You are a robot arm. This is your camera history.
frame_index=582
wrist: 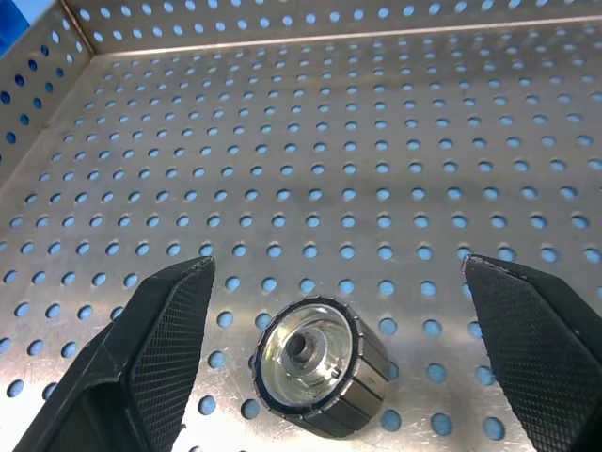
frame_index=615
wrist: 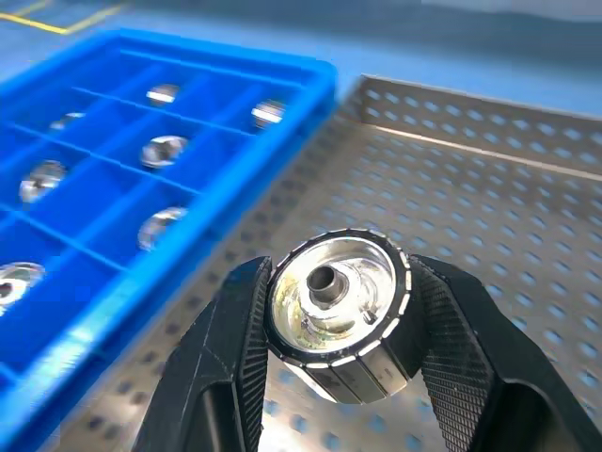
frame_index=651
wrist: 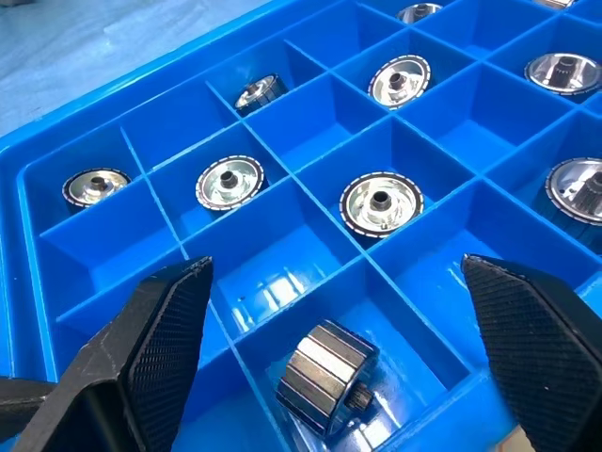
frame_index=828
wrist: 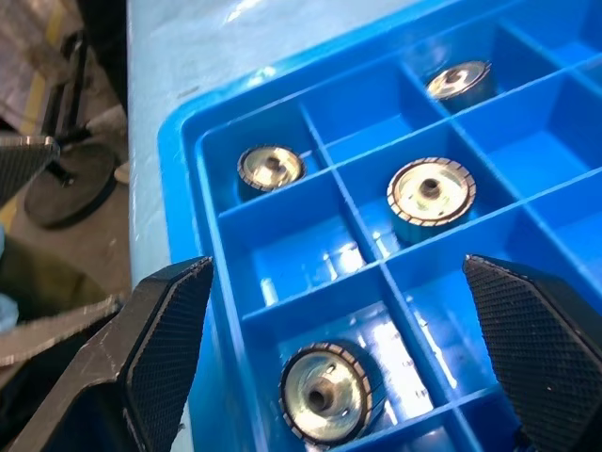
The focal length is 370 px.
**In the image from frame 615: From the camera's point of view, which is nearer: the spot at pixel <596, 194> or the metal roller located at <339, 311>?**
The metal roller located at <339, 311> is closest.

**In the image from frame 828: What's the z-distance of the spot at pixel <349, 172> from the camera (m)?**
It's roughly 0.170 m from the lens.

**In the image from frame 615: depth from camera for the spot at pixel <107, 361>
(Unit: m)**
About 0.171 m from the camera.

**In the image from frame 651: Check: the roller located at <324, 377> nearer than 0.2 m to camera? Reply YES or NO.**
YES

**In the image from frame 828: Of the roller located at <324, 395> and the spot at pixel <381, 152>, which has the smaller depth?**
Pretty sure it's the roller located at <324, 395>.

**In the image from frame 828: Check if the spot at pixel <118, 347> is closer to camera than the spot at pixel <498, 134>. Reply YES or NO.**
YES

